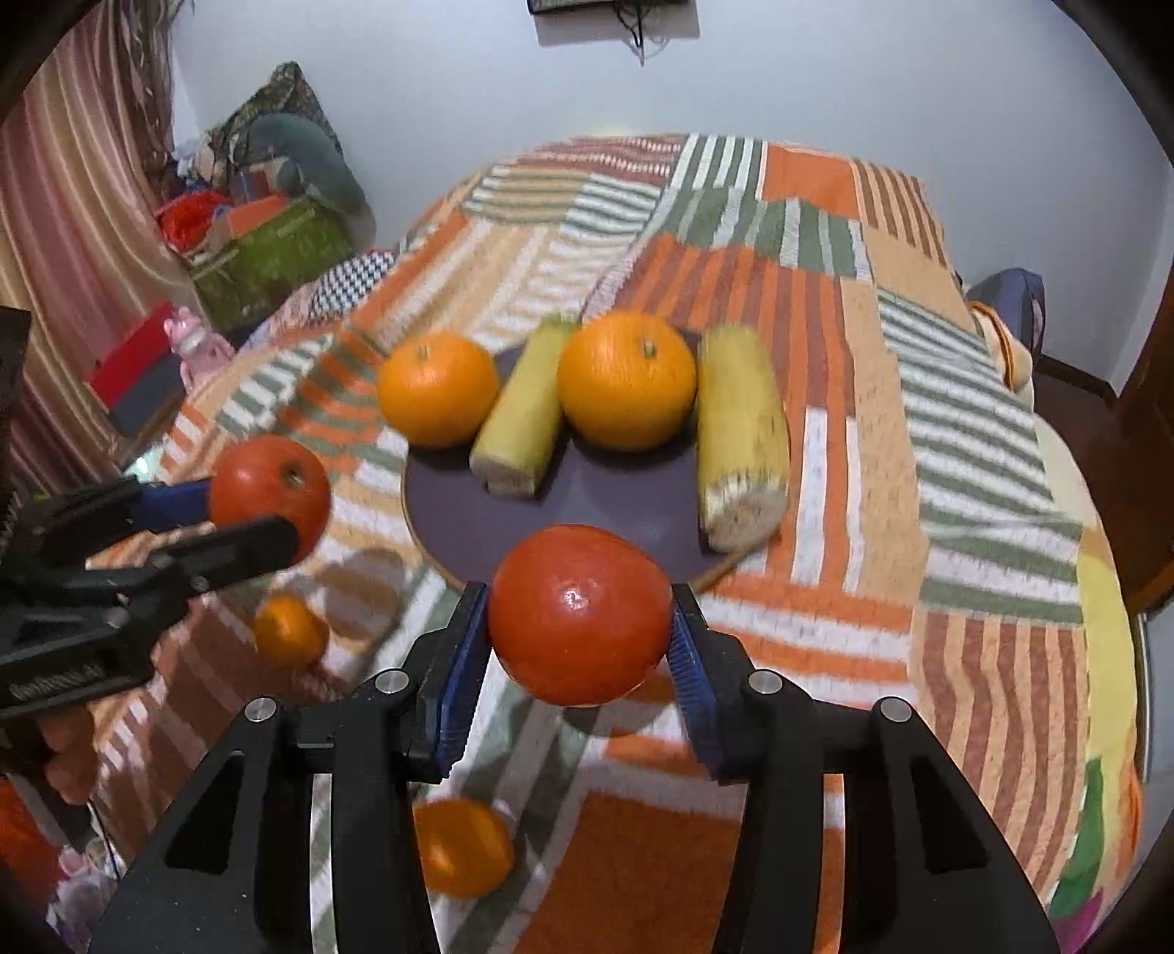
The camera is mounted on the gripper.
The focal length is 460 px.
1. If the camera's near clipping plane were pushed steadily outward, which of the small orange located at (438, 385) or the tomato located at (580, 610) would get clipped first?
The tomato.
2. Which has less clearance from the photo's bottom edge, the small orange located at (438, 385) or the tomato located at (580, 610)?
The tomato.
